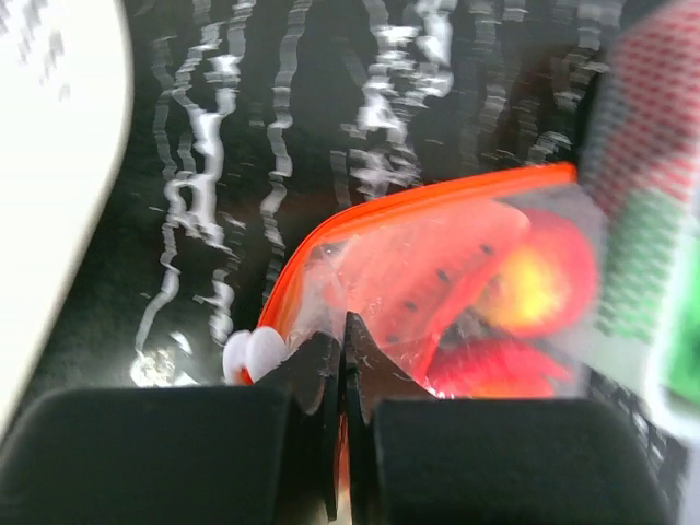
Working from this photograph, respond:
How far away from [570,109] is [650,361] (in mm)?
217

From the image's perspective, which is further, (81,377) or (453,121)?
(453,121)

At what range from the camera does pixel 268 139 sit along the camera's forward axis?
0.711 ft

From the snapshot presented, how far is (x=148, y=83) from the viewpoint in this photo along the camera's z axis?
0.185 metres

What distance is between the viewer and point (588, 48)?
36.4 centimetres

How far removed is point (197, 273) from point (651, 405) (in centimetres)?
27.2

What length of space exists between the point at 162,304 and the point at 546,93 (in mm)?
321

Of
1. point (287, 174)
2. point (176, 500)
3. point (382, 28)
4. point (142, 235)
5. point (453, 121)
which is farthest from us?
point (453, 121)

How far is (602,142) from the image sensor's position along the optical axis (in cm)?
34.6

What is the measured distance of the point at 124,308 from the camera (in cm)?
18.8

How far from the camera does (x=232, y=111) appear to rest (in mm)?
206

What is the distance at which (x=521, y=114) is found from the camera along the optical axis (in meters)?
0.323

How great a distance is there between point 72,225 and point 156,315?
51 mm

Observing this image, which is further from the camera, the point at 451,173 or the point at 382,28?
the point at 451,173

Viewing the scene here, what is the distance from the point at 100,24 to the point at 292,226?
0.392 feet

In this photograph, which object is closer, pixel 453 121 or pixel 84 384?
pixel 84 384

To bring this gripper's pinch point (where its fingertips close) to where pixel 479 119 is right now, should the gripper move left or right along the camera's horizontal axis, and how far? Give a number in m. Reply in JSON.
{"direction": "right", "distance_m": 0.092}

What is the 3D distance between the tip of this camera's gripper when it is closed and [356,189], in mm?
118

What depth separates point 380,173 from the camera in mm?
257

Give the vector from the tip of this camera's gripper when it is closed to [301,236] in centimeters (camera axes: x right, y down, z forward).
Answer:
(-2.5, -3.5, 8.3)

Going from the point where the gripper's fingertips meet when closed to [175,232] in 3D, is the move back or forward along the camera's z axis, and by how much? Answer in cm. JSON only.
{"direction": "forward", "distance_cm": 4.7}

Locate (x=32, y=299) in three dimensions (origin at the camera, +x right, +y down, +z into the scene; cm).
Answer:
(-12.7, 1.3, 16.8)

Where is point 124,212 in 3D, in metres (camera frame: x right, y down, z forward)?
(-0.099, -0.023, 0.184)

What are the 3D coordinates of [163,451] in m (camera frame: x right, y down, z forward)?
(-0.014, 0.013, 0.031)

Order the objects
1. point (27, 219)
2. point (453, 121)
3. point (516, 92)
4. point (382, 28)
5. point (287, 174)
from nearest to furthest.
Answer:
point (27, 219), point (287, 174), point (382, 28), point (453, 121), point (516, 92)

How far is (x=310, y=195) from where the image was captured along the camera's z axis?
23.3cm

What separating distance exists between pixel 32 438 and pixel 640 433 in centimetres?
61.7
